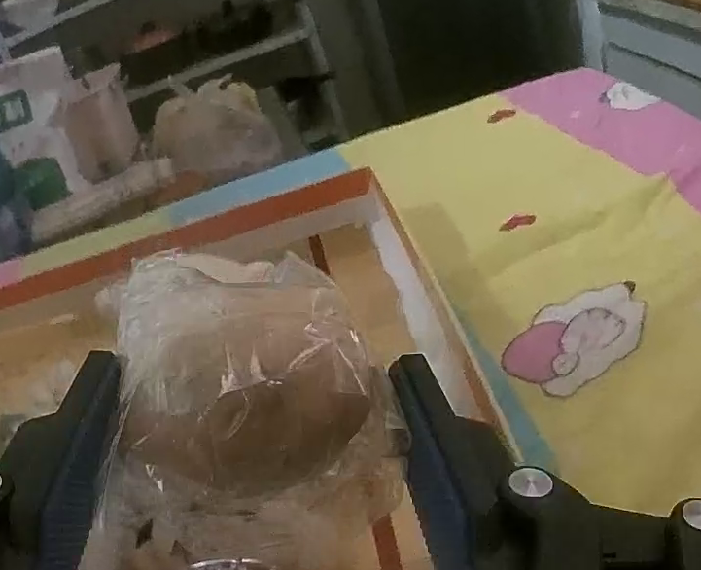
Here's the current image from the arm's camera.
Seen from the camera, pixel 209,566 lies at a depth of fifteen centimetres.
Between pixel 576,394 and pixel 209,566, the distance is thirteen centimetres.
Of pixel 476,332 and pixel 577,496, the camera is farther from pixel 476,332.
